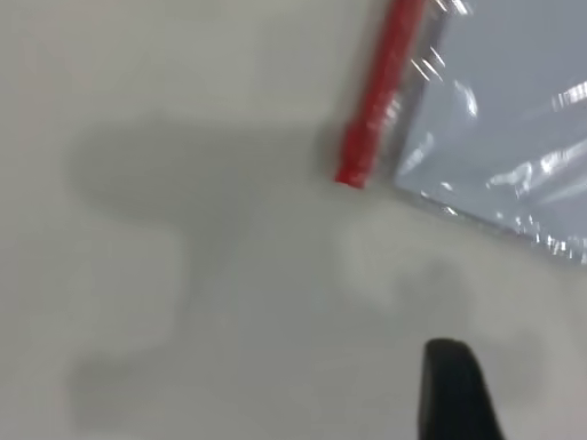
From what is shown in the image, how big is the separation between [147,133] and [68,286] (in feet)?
0.183

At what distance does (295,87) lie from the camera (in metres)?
0.231

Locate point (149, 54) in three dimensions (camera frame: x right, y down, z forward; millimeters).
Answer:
(-46, -53, 226)

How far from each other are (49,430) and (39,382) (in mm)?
16

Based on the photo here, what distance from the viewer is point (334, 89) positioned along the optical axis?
0.762ft

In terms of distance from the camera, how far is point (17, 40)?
0.725 feet

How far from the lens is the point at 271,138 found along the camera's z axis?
0.232m

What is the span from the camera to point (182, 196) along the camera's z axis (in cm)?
23.1

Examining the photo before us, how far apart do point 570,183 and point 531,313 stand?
48 mm

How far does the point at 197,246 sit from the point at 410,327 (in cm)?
7.9

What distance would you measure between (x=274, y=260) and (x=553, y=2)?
0.420 ft

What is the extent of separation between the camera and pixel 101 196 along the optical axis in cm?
22.8

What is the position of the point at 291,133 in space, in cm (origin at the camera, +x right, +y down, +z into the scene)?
(-0.1, -2.9, 23.3)

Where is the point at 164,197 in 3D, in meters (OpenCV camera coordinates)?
(-0.042, -0.007, 0.230)

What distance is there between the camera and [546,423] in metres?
0.251

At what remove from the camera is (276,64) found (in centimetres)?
23.0

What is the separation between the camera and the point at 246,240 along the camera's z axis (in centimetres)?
23.4

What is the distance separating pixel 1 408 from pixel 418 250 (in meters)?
0.146
